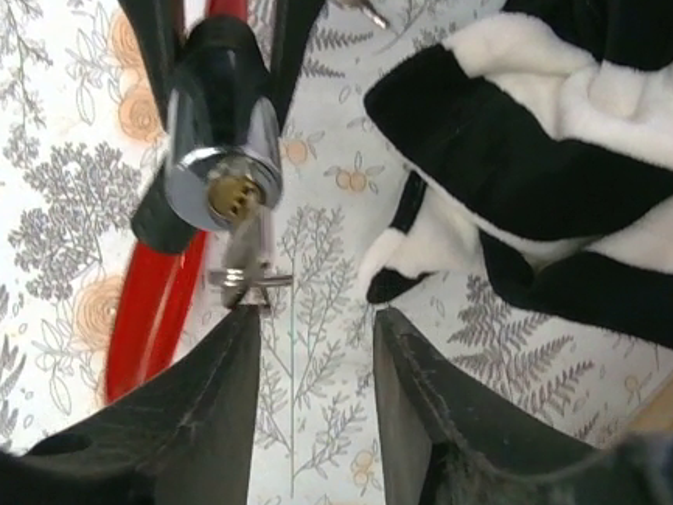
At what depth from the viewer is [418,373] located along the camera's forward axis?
0.334ft

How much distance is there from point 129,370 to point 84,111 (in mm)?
190

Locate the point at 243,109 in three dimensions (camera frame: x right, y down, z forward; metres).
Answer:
(-0.020, -0.031, 0.144)

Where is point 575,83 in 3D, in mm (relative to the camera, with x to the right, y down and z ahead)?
(110, -78, 309)

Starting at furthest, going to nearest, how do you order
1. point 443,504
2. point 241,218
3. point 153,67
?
point 153,67, point 241,218, point 443,504

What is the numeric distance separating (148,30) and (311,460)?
0.27 m

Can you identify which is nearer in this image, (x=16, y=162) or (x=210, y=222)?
(x=210, y=222)

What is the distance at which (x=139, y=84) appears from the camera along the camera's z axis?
349 mm

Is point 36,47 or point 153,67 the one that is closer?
point 153,67

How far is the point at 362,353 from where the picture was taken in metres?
0.37

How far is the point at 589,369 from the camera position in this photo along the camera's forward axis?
1.266 feet

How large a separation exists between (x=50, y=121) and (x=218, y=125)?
0.24 metres

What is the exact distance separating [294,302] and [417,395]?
0.27 metres

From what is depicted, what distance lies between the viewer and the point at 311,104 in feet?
1.19

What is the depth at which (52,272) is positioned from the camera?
34.3 centimetres

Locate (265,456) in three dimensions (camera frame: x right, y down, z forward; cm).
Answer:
(-3.8, 10.8, 35.9)

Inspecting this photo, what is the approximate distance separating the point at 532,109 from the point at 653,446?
0.30m

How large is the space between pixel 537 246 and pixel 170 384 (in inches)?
9.79

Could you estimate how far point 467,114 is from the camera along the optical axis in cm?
32.7

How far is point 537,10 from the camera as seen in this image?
33.3cm

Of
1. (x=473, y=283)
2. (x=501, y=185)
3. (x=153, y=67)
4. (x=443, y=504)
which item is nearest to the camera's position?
(x=443, y=504)

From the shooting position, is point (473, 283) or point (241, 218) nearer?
point (241, 218)

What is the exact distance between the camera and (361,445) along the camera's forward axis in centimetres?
36.7
